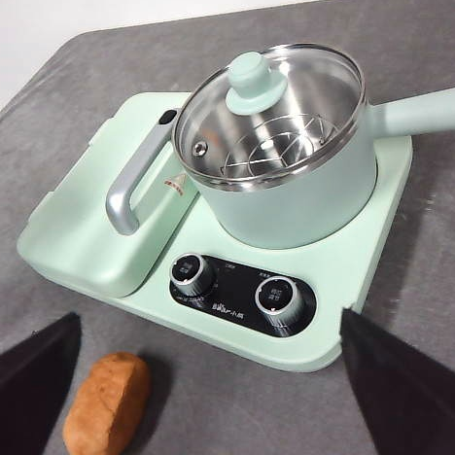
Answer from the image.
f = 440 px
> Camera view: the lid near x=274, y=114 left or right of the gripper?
Right
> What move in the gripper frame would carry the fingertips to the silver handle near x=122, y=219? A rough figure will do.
Left by 3 inches, down by 3 inches, forward by 10 inches
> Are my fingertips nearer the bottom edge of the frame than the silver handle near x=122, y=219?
Yes
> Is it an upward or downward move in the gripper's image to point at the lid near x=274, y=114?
Up
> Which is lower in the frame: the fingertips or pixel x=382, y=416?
Pixel x=382, y=416
